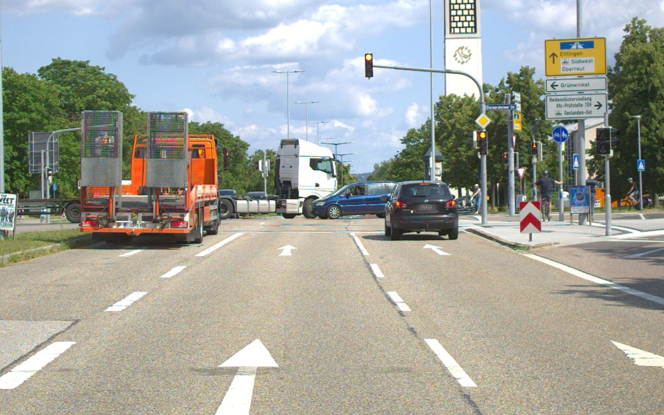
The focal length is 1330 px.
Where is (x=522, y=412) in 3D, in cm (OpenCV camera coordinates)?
(130, 139, 910)

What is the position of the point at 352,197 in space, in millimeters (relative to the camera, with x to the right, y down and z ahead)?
(896, -443, 57873)

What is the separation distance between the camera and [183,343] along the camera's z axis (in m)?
12.8

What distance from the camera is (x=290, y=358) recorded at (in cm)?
1193

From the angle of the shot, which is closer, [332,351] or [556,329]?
[332,351]

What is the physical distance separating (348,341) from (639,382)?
3.39 metres

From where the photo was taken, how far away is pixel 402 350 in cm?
1248

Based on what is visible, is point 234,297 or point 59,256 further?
point 59,256

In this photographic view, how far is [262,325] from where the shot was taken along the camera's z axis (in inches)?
571

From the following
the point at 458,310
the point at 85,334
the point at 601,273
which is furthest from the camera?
the point at 601,273

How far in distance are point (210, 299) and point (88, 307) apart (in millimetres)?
1930

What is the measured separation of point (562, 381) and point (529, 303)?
7.00 metres

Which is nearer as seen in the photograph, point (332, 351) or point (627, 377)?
point (627, 377)

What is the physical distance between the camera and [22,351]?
1211 cm

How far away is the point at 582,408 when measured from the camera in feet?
30.3

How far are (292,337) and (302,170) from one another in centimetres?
5101

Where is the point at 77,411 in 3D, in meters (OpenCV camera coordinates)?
(-1.72, 1.37, 8.95)

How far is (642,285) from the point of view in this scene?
20470 mm

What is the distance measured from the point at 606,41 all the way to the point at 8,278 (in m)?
26.2

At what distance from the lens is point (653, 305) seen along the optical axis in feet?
56.6

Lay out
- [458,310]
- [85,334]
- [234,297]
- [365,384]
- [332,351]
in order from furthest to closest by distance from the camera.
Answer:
[234,297] > [458,310] > [85,334] > [332,351] > [365,384]

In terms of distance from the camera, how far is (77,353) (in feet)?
39.7

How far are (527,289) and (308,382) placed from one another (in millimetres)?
9753
